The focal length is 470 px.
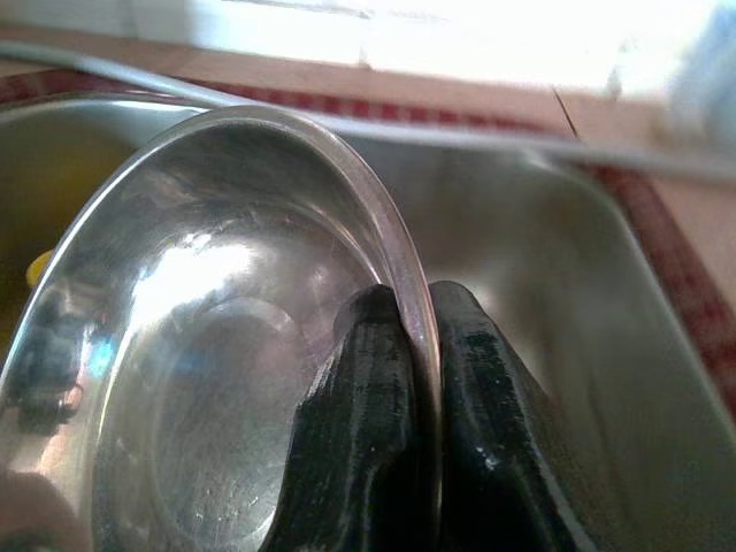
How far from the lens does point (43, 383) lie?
0.159 m

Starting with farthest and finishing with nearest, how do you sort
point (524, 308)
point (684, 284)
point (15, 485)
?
1. point (524, 308)
2. point (684, 284)
3. point (15, 485)

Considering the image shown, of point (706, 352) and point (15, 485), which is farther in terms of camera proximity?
point (706, 352)

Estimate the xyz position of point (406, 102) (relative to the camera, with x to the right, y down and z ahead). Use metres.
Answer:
(0.027, -0.119, 0.325)

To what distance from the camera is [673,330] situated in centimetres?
19.6

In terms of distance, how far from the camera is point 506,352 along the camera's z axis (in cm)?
6.7

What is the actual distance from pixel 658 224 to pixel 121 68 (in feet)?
1.121

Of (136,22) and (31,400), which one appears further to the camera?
(136,22)

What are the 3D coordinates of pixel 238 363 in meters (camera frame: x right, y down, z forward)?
(-0.040, 0.029, 0.144)

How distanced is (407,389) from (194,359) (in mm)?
112

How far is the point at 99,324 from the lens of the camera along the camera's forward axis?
164mm

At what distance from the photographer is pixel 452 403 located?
63mm

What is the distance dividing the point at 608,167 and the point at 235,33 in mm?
289

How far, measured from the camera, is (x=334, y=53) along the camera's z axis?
361mm

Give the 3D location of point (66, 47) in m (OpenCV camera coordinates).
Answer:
(-0.226, -0.169, 0.345)

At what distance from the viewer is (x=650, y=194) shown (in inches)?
9.97

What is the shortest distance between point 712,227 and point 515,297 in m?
0.132

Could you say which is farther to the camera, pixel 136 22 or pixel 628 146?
pixel 136 22

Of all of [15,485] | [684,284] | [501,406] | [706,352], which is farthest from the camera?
[684,284]

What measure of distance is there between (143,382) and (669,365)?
0.208 meters

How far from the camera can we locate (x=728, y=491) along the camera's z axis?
15.6 cm

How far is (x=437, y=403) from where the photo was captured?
6.7cm

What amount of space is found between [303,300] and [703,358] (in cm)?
15.7
